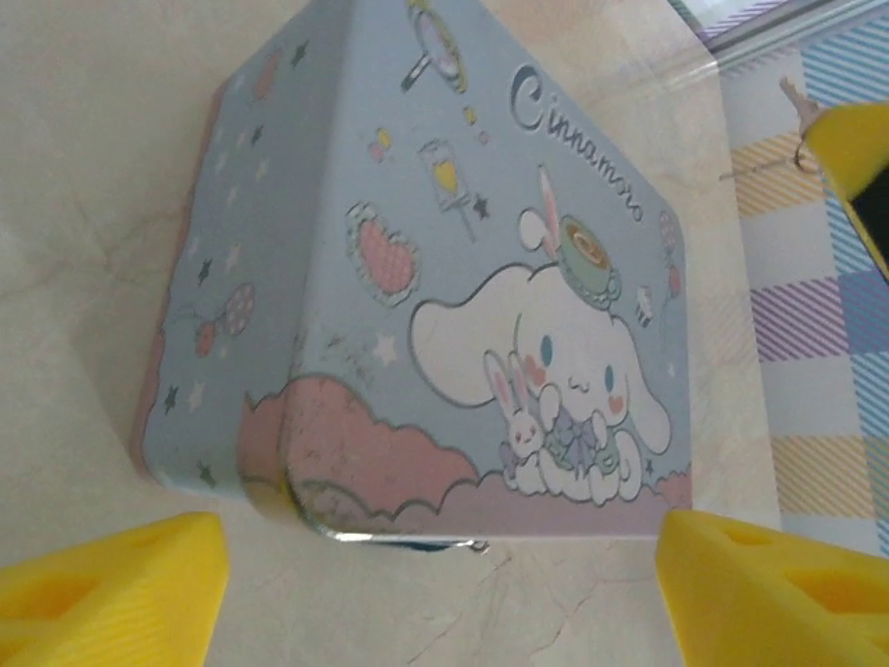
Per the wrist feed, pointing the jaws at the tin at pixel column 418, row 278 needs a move up.
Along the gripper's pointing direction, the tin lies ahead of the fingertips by 3 centimeters.
